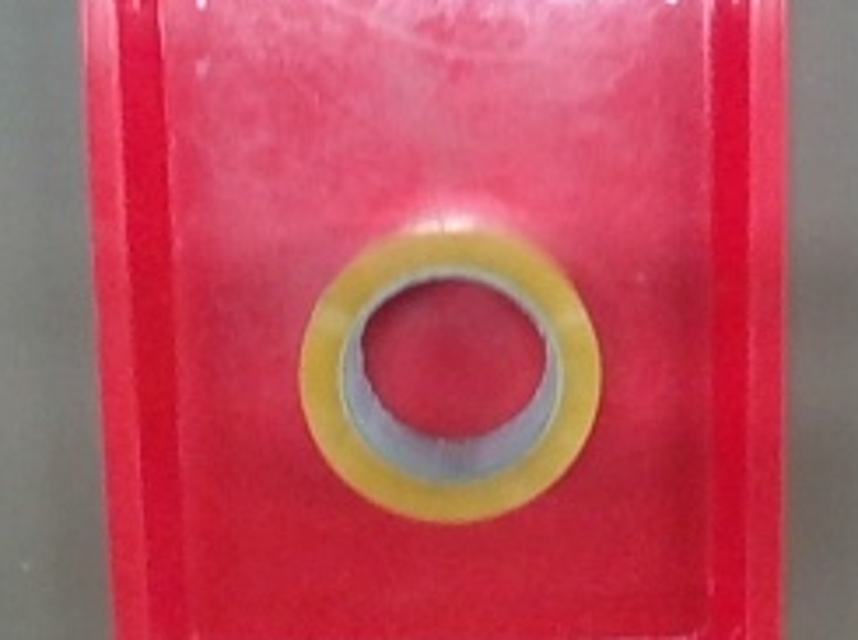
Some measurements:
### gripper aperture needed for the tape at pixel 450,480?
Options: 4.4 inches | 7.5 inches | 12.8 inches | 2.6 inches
4.4 inches

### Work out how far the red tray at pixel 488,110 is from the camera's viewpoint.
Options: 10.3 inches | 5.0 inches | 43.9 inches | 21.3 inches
21.3 inches

